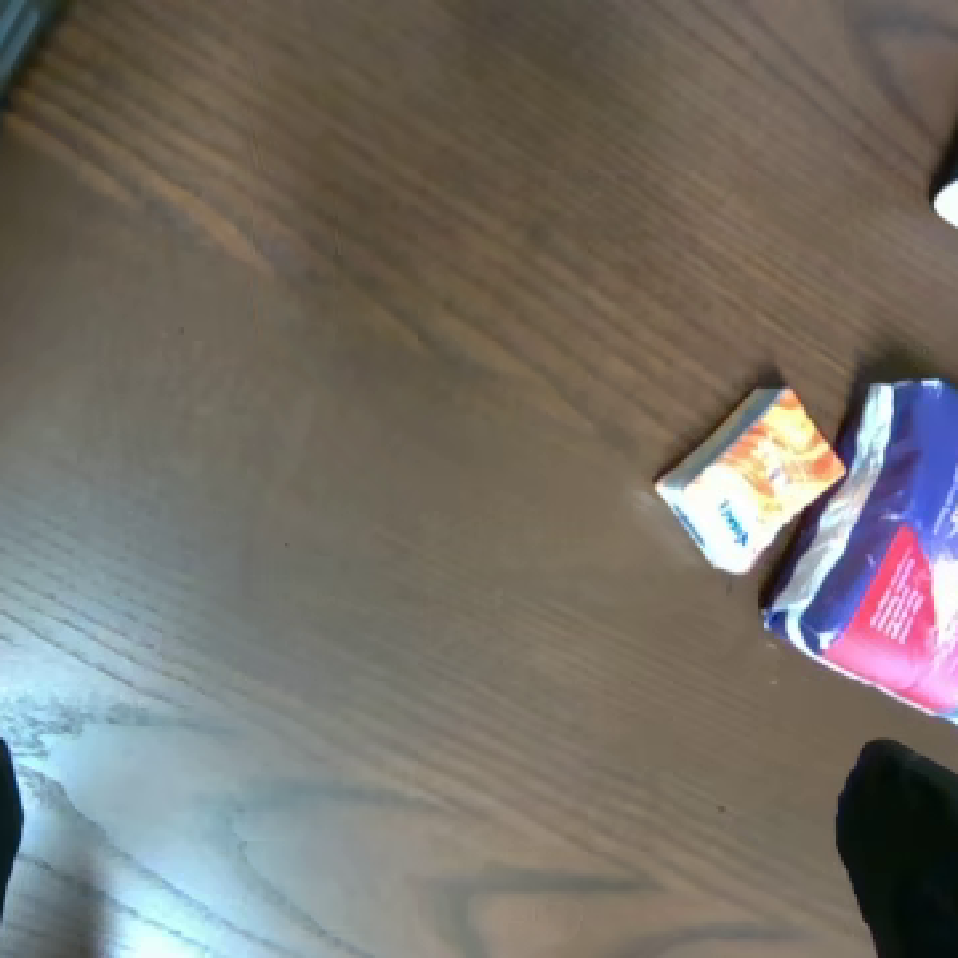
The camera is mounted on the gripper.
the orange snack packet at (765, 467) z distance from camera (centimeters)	38.3
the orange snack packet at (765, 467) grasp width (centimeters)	5.1
